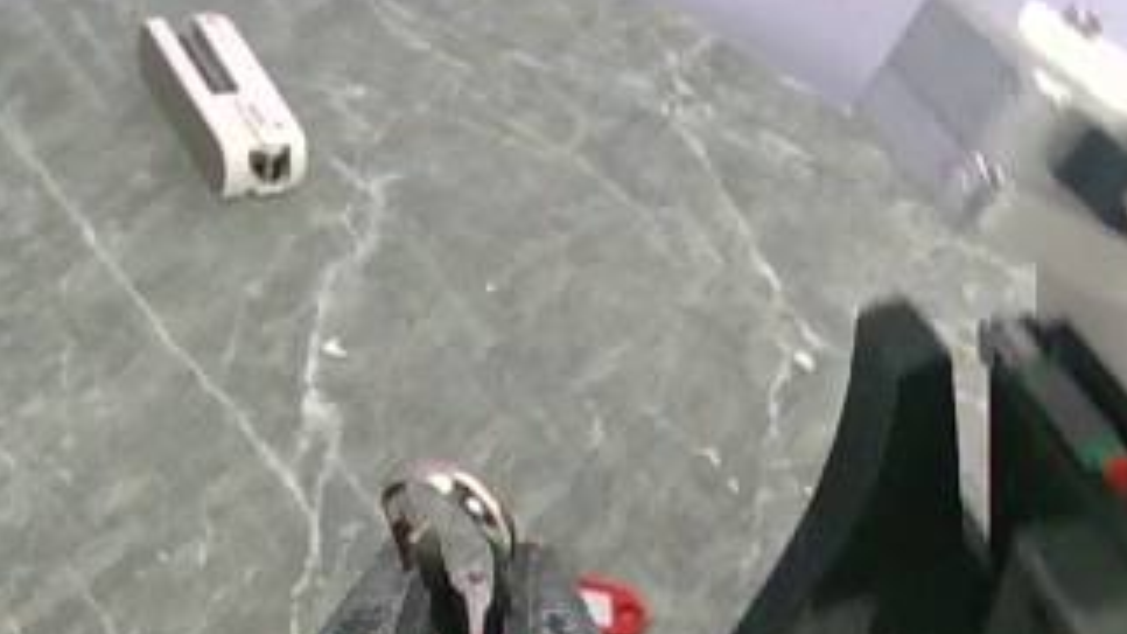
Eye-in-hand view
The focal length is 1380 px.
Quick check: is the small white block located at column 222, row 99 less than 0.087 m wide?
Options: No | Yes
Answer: Yes
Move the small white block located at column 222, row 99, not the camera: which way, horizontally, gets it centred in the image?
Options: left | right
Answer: right
